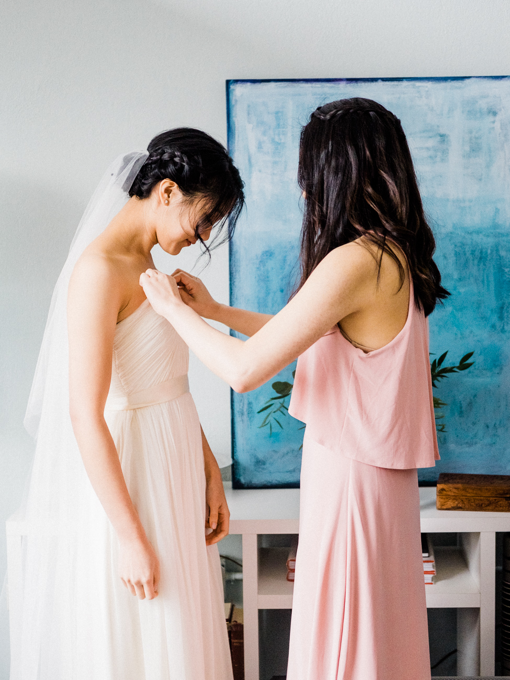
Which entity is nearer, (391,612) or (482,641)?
(391,612)

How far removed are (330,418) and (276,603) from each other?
0.95 m

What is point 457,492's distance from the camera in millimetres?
1760

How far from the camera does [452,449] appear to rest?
2.04 metres

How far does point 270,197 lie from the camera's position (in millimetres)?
2006

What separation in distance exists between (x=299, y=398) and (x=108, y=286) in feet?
1.39

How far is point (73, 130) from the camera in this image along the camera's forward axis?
2002 millimetres

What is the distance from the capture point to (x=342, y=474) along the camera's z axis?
3.35 feet

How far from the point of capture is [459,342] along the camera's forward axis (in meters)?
2.02

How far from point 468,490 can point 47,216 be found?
172 centimetres

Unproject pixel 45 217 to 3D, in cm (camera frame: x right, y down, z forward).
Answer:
(-76, -45, 203)

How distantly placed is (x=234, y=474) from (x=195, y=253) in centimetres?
83

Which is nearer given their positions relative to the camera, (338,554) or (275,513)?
(338,554)

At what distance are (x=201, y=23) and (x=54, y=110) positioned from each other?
61cm

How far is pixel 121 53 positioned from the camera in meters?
1.97

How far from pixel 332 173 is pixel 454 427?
4.43 feet

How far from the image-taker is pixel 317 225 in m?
1.02

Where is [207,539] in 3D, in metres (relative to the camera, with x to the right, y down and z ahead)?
(-0.11, 0.47, 1.33)

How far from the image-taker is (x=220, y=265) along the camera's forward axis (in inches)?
80.3

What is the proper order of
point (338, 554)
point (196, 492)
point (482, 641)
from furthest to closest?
point (482, 641), point (196, 492), point (338, 554)

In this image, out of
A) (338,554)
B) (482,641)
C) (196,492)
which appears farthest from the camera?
(482,641)

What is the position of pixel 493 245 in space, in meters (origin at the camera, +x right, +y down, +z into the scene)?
(0.85, -0.34, 1.98)
